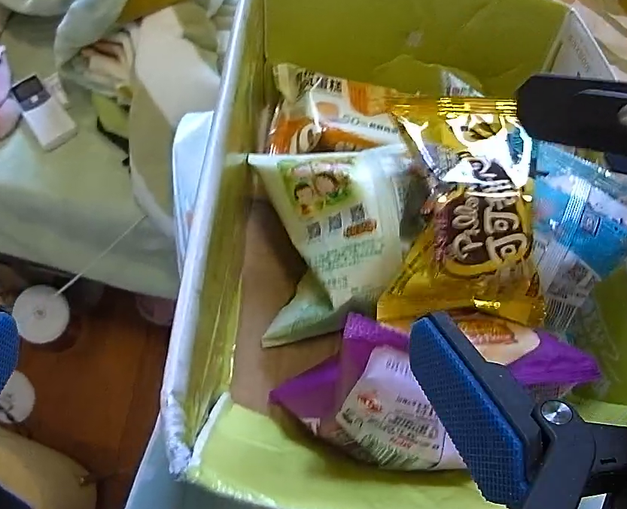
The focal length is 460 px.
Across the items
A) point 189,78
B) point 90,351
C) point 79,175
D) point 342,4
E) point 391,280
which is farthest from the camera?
point 90,351

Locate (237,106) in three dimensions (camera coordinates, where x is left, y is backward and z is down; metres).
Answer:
(0.033, -0.198, -0.066)

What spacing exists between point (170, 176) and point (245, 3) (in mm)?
287

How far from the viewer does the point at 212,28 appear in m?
0.445

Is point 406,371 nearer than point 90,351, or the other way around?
point 406,371

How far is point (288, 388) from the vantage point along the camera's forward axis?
9.34 inches

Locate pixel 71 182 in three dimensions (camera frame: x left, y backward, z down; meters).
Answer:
(0.305, -0.523, -0.087)

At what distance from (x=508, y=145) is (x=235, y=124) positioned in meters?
0.133

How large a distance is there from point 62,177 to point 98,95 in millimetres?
119

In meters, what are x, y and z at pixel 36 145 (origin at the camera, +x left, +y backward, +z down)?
(0.365, -0.521, -0.139)

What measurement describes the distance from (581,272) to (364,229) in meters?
0.119

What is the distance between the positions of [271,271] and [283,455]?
0.118 metres

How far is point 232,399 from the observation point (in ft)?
0.794

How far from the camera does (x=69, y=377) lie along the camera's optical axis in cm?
83.7

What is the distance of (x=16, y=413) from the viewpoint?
2.535 feet

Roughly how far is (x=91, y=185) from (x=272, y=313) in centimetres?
38.2

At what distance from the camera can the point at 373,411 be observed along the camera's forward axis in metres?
0.168

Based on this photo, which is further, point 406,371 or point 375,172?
point 375,172

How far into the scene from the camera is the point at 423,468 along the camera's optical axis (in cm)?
18.0

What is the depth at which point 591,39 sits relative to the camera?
10.02 inches

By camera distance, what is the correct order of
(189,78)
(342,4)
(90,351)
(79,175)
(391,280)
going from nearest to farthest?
(391,280)
(342,4)
(189,78)
(79,175)
(90,351)

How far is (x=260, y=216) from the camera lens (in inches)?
11.47

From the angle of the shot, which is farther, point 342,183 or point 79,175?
point 79,175
